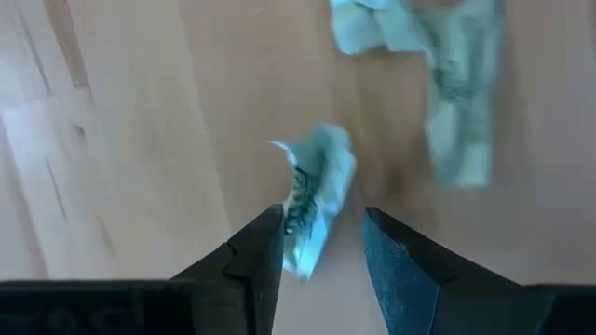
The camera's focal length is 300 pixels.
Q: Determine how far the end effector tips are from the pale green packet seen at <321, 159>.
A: roughly 25 mm
